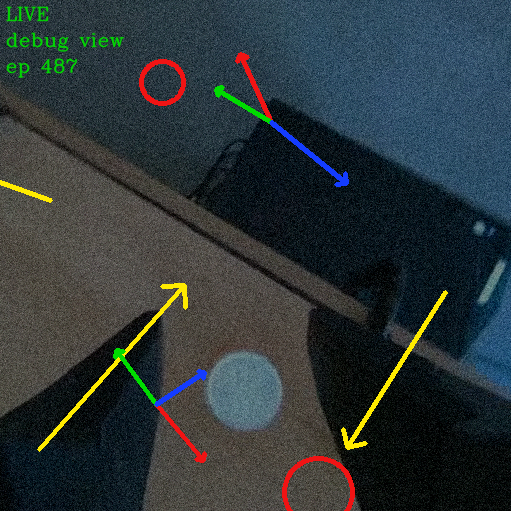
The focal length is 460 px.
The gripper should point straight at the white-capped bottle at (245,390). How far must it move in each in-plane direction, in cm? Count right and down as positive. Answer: 1.4, 8.0
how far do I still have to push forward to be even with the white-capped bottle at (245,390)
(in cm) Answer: 8.4
